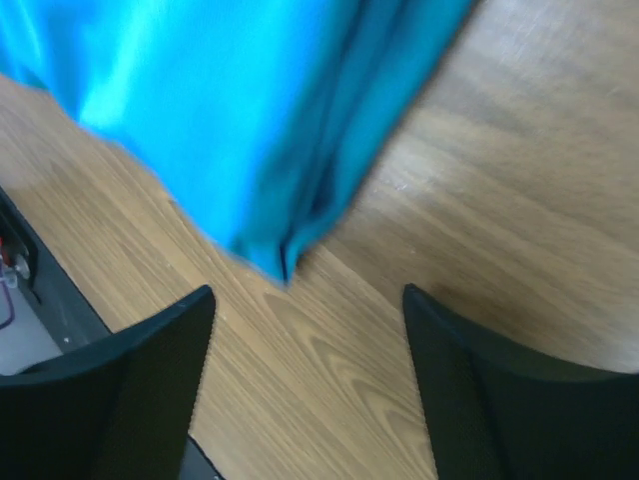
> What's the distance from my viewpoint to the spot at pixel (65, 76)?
17 centimeters
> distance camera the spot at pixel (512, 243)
13 centimeters
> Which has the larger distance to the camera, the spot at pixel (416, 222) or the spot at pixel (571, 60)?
the spot at pixel (416, 222)
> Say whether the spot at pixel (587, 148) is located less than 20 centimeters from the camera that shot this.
yes
